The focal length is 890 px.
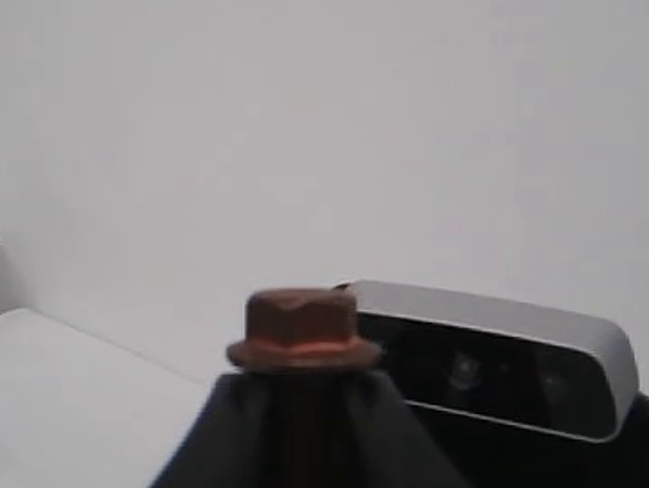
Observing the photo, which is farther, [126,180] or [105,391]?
[126,180]

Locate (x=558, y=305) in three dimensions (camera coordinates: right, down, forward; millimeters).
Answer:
(189, 49, 731)

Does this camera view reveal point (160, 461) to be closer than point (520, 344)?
No

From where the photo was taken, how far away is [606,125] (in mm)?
712

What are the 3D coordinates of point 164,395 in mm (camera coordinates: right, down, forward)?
(-139, 131, 773)

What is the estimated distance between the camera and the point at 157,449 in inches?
26.06

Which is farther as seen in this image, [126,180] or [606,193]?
[126,180]

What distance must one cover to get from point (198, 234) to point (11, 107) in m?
0.233

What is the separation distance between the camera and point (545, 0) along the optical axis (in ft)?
2.351

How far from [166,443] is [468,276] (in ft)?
0.916

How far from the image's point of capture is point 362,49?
0.758m

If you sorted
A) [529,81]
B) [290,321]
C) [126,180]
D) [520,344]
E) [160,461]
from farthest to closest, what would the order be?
[126,180], [529,81], [160,461], [520,344], [290,321]

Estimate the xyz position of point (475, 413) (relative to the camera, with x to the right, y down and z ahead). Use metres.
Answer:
(0.037, 0.041, 0.222)

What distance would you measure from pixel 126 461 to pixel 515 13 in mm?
459

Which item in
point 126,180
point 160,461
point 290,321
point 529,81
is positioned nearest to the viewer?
point 290,321

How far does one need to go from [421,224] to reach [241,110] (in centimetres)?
19.1

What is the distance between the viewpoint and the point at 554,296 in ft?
2.401

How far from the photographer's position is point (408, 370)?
22.1 cm

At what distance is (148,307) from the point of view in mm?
832

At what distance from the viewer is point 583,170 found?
0.719 m

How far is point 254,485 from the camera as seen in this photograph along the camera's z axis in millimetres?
94

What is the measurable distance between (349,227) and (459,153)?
0.372 feet

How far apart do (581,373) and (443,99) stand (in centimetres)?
54.6
